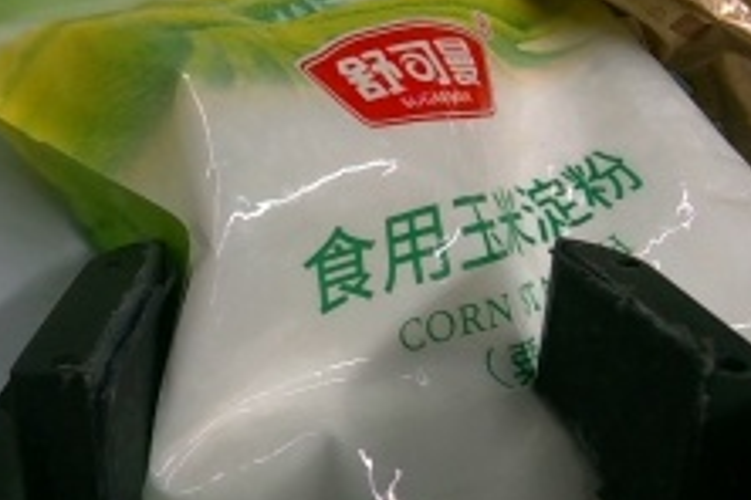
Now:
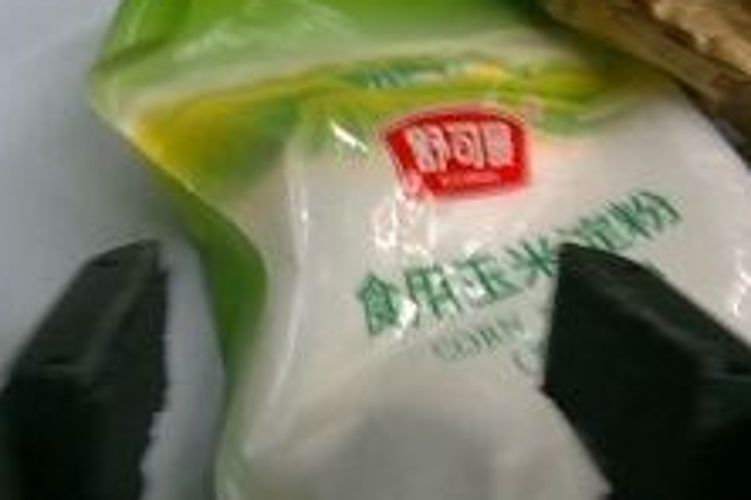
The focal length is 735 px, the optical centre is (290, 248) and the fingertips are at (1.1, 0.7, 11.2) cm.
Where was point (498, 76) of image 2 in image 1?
out of view
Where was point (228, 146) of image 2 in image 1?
[105, 89]
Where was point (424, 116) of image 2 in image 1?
[357, 39]
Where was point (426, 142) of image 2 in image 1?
[364, 69]
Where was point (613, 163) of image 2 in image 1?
[562, 111]
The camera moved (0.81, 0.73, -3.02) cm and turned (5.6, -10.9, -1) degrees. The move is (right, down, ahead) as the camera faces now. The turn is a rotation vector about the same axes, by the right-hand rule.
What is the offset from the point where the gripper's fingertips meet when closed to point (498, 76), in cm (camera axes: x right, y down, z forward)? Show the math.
In image 1: out of view, so can't triangulate
Estimated depth ≈ 15.5 cm
Right of the camera = (x - centre x) × depth / focal length = (498 - 290) × 15.5 / 735 = 4.4 cm
Down from the camera = (y - centre y) × depth / focal length = (76 - 248) × 15.5 / 735 = -3.6 cm
Offset = (right, down, depth) - fingertips = (4.4, -3.6, 15.5) - (1.1, 0.7, 11.2) = (3.3, -4.3, 4.3) cm
Between the fingers? no
